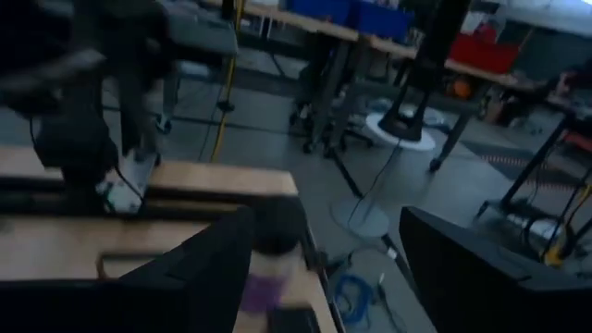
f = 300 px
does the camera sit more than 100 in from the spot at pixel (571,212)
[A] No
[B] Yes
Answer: [A] No
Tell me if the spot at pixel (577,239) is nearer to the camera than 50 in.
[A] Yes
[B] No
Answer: [B] No
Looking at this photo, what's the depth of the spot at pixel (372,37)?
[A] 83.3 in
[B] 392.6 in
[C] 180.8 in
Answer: [A] 83.3 in
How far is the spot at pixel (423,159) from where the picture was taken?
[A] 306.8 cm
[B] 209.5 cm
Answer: [A] 306.8 cm
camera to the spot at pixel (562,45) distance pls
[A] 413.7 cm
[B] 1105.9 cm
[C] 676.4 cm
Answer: [A] 413.7 cm
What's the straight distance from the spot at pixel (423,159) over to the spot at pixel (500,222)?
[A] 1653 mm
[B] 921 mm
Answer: [B] 921 mm
